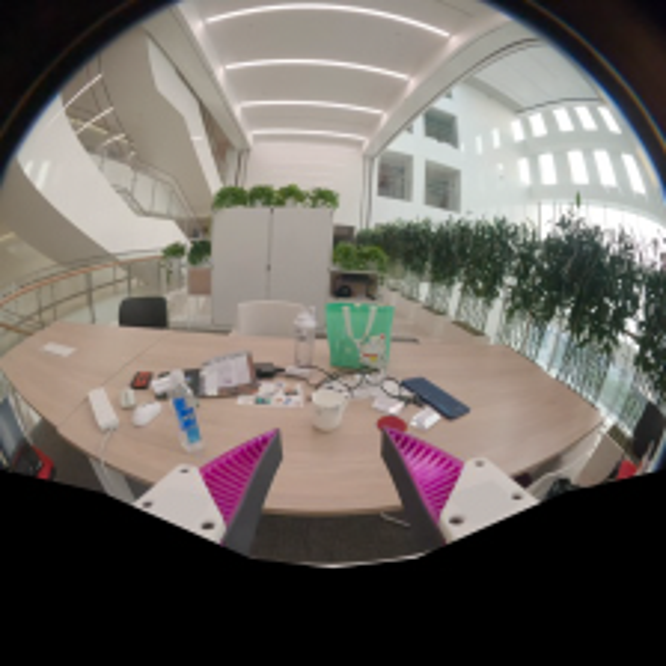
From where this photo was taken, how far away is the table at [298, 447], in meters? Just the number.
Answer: 0.60
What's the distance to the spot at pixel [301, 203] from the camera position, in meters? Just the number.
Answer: 3.09
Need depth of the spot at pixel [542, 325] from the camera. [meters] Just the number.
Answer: 2.11
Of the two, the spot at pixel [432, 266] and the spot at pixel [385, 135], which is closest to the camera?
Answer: spot at pixel [432, 266]
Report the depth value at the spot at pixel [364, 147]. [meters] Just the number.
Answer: 6.86
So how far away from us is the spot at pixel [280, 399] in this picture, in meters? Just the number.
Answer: 0.80
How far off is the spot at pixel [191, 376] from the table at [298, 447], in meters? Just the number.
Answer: 0.52
